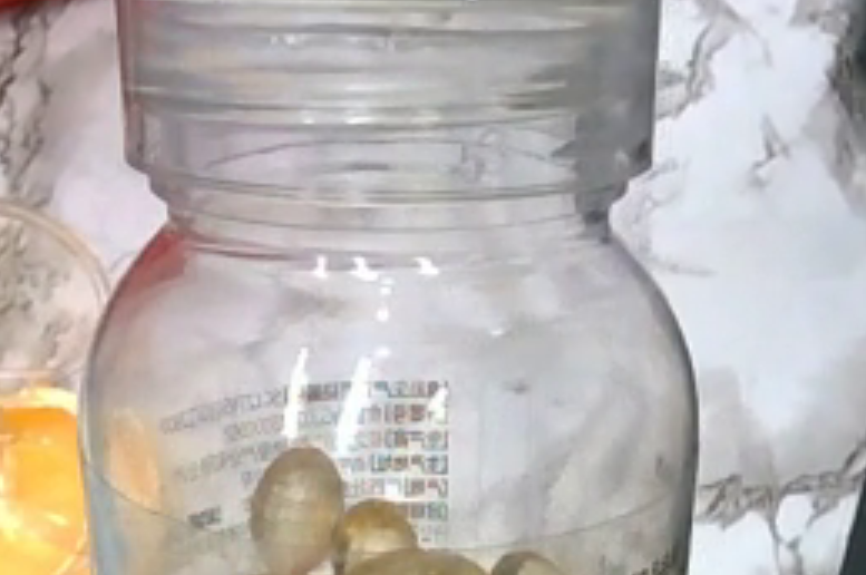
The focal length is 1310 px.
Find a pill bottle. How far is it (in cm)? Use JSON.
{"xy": [389, 402], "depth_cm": 8.9}
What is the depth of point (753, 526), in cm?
38.2
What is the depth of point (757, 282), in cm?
42.7
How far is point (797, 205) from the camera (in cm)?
44.4
